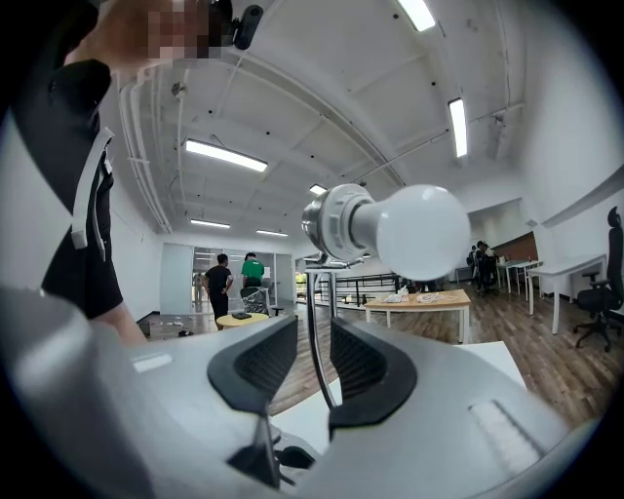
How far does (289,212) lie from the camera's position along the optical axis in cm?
555.4

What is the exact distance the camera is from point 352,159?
2927 mm

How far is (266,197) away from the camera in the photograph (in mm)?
4390

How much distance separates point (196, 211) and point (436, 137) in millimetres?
6957

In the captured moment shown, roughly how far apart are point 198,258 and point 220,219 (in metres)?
1.787

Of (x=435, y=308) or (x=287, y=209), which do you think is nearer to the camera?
(x=435, y=308)

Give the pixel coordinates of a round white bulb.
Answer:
(421, 231)

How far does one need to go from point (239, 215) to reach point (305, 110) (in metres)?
4.574

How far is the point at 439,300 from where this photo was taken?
122.6cm

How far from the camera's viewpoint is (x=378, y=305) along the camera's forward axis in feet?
5.275

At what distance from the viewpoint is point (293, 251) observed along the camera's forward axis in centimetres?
663.3

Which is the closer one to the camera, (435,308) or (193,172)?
(435,308)

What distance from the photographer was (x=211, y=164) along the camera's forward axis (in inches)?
106.92

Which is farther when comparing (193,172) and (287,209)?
(287,209)

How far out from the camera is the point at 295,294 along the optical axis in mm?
5512

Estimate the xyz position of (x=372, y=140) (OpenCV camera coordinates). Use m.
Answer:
(1.042, -1.905, 2.260)

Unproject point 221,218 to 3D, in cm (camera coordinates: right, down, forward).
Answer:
(-378.3, -103.3, 524.5)

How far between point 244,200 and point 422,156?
5074 mm
